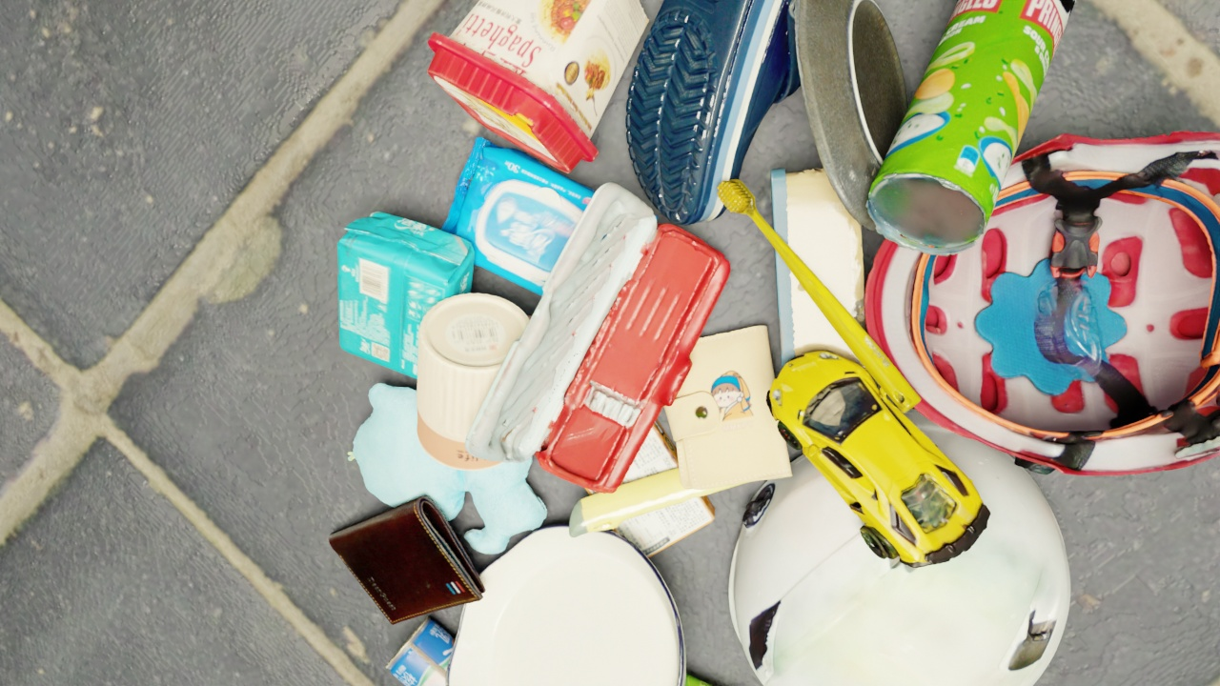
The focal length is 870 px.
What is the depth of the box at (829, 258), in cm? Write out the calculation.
Edges: (813, 169), (824, 349)
Actual size ≈ 12.7 cm
Size in pixels = √((824 - 813)² + (349 - 169)²) = 180 px
Depth = focal length · actual size / size in pixels = 870 · 12.7 / 180 = 61.4 cm
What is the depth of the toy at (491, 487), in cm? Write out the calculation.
Edges: (362, 422), (535, 529)
Actual size ≈ 16.4 cm
Size in pixels = √((535 - 362)² + (529 - 422)²) = 203 px
Depth = focal length · actual size / size in pixels = 870 · 16.4 / 203 = 70.3 cm
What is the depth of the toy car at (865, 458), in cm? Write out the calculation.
Edges: (782, 367), (958, 554)
Actual size ≈ 16.0 cm
Size in pixels = √((958 - 782)² + (554 - 367)²) = 257 px
Depth = focal length · actual size / size in pixels = 870 · 16.0 / 257 = 54.2 cm
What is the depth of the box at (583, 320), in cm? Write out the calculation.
Edges: (626, 189), (483, 459)
Actual size ≈ 21.4 cm
Size in pixels = √((626 - 483)² + (459 - 189)²) = 306 px
Depth = focal length · actual size / size in pixels = 870 · 21.4 / 306 = 60.8 cm
